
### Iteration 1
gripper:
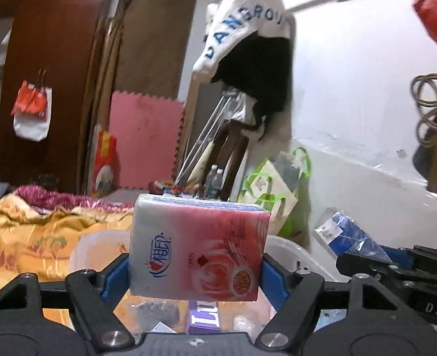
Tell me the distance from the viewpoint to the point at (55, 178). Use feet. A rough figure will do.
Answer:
The depth is 7 feet.
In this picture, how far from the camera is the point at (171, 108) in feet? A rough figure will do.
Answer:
Roughly 9 feet.
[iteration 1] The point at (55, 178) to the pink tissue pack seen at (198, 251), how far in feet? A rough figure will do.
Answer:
That's roughly 8 feet.
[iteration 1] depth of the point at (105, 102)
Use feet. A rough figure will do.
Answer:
Roughly 8 feet from the viewpoint.

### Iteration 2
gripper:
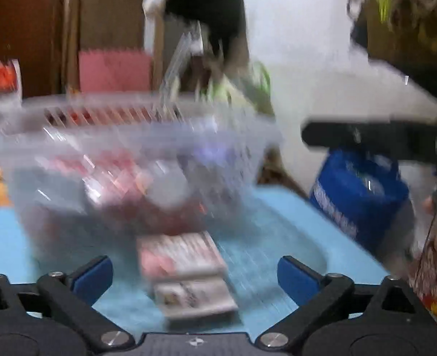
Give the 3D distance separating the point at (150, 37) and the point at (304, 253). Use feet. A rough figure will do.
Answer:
About 9 feet.
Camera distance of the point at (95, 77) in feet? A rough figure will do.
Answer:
Roughly 8 feet.

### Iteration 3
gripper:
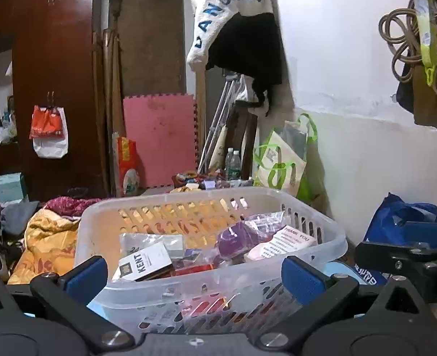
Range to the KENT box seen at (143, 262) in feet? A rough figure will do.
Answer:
Depth: 1 foot.
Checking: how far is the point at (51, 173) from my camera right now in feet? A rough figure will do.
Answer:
Close to 7 feet.
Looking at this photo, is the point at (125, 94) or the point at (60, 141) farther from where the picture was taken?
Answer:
It would be the point at (125, 94).
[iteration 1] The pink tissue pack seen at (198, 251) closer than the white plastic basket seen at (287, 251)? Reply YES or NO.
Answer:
YES
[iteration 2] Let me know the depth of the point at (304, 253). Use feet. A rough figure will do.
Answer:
Looks like 1 foot.
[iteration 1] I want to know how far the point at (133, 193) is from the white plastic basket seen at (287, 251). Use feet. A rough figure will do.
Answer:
8 feet
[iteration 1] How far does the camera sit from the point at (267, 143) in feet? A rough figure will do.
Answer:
It's roughly 5 feet from the lens.
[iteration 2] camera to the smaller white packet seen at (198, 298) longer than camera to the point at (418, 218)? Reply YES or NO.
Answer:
NO
